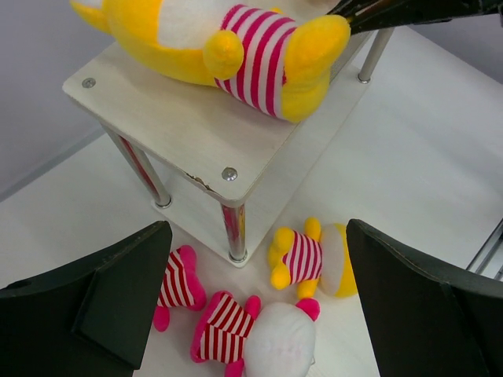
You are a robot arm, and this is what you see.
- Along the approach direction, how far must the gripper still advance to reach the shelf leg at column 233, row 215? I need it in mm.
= 92
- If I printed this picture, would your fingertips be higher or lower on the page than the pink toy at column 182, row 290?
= higher
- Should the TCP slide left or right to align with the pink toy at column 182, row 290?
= left
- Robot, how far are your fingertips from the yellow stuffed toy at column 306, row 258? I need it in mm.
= 368
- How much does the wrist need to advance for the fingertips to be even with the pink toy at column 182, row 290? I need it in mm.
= 99
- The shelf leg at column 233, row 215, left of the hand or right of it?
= left
